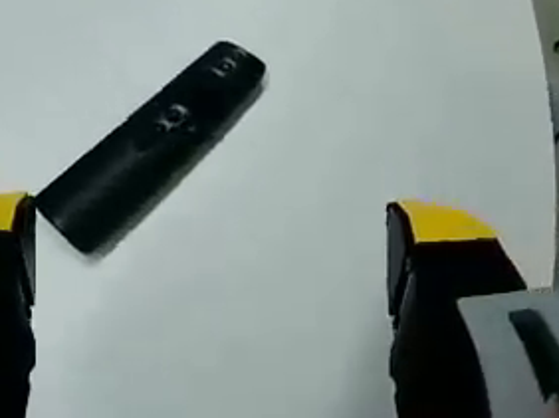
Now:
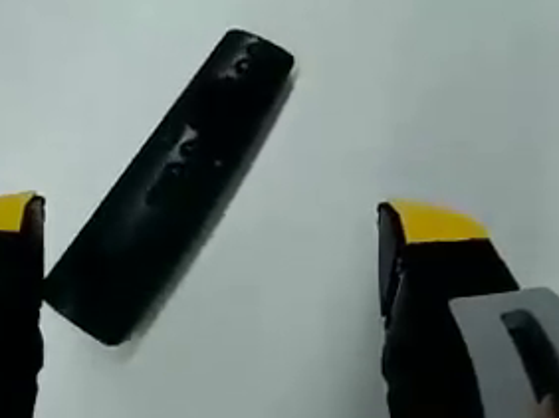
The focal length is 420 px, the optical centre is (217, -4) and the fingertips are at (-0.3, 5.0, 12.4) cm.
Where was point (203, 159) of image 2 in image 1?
[181, 126]
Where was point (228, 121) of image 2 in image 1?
[207, 103]
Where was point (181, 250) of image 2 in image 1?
[154, 190]
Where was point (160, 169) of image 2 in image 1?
[149, 127]
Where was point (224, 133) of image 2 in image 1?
[202, 112]
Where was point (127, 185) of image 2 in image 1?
[121, 134]
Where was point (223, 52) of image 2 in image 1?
[211, 55]
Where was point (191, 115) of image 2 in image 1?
[179, 95]
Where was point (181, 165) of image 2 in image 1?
[165, 126]
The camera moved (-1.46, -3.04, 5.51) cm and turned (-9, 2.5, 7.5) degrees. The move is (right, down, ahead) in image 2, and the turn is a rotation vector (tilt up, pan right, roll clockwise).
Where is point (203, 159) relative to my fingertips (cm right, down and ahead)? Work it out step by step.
Same point in image 1: (181, 126)
Lens distortion: small
Without the rotation = (181, 126) rotated by (9, -2.5, -7.5) degrees = (177, 62)
Disparity in y = 62 - 159 = -97 px
Pixels from centre = 62 - (-4) = 66 px
Depth = (focal length · move down - pixels from centre · move ahead) / disparity = (420 · (-3.04) - 66 · 5.51) / (-97) = (-1276.8 - 363.66) / (-97) = -1640.46 / (-97) = 16.9 cm
Right of the camera ≈ -0.6 cm
Down from the camera ≈ 6.9 cm
From the fingertips = (right, down, depth) - fingertips = (-0.6, 6.9, 16.9) - (-0.3, 5.0, 12.4) = (-0.3, 1.9, 4.5) cm
Would the fingertips close on that exact spot? no
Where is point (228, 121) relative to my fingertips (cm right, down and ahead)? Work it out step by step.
Same point in image 1: (207, 103)
Lens distortion: small
Without the rotation = (207, 103) rotated by (9, -2.5, -7.5) degrees = (199, 37)
Disparity in y = 37 - 121 = -84 px
Pixels from centre = 37 - (-4) = 41 px
Depth = (focal length · move down - pixels from centre · move ahead) / disparity = (420 · (-3.04) - 41 · 5.51) / (-84) = (-1276.8 - 225.91) / (-84) = -1502.71 / (-84) = 17.9 cm
Right of the camera = (x - centre x) · depth / focal length = (228 - 217) · 17.9 / 420 = 0.5 cm
Down from the camera = (y - centre y) · depth / focal length = (121 - (-4)) · 17.9 / 420 = 5.3 cm
From the fingertips = (right, down, depth) - fingertips = (0.5, 5.3, 17.9) - (-0.3, 5.0, 12.4) = (0.8, 0.3, 5.5) cm
Would the fingertips close on that exact spot? no
